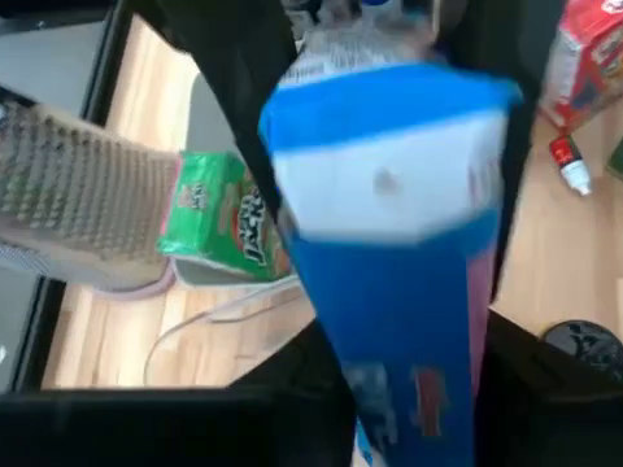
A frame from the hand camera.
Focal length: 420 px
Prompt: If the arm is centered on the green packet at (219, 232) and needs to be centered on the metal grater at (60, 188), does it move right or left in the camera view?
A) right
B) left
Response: B)

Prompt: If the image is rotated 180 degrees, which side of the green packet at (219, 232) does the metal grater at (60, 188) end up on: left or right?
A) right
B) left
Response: A)

